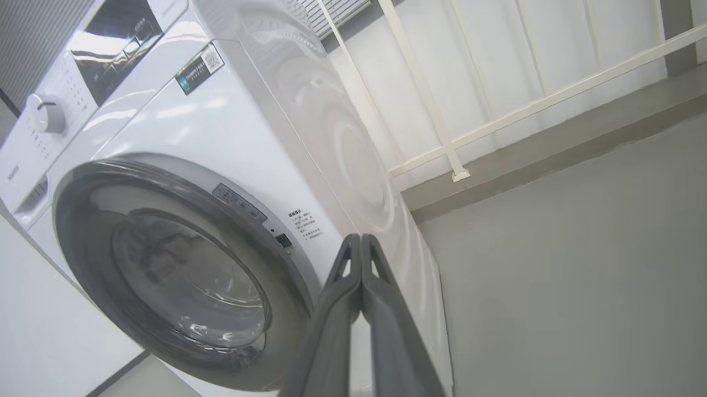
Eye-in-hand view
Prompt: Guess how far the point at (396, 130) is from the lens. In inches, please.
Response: Somewhere near 43.6 inches.

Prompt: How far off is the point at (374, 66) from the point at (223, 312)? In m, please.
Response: About 0.926 meters.

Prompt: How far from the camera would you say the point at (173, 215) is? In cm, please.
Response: The depth is 34.6 centimeters.

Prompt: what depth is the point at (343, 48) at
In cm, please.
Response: The point at (343, 48) sits about 98.9 centimeters away.

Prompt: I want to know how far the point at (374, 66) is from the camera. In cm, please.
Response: About 101.3 centimeters from the camera.

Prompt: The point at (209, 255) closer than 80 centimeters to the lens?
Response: Yes

